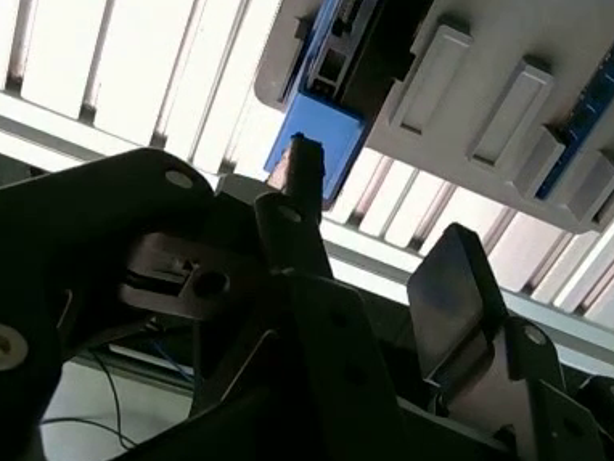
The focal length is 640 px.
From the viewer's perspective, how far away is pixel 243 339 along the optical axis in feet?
0.32

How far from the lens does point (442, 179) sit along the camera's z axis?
1.139 ft

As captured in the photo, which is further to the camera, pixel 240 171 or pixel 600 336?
pixel 600 336

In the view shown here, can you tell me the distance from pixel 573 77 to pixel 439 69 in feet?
0.23

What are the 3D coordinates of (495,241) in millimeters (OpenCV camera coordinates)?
(112, 7, 372)

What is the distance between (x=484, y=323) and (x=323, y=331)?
0.169 ft

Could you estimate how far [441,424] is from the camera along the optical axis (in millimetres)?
89

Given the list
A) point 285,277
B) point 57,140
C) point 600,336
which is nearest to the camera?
point 285,277

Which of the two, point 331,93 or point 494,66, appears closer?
point 331,93

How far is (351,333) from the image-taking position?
86 millimetres

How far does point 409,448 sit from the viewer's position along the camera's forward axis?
0.07 meters

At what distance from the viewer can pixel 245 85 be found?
0.34 metres

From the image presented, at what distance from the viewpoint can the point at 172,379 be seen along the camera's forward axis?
1.30 metres

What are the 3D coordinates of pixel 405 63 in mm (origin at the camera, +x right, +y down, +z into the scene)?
(27, -45, 174)

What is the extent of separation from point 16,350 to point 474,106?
293 mm

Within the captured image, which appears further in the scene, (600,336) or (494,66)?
(600,336)

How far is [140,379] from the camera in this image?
1.31 meters

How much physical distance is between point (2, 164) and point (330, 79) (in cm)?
119.3

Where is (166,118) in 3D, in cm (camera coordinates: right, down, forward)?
(-7.5, -6.0, 34.7)

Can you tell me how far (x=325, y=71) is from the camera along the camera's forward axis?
0.583 ft

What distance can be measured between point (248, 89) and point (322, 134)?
167 millimetres

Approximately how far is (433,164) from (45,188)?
0.27m

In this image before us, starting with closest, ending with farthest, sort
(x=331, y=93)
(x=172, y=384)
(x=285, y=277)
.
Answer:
(x=285, y=277)
(x=331, y=93)
(x=172, y=384)
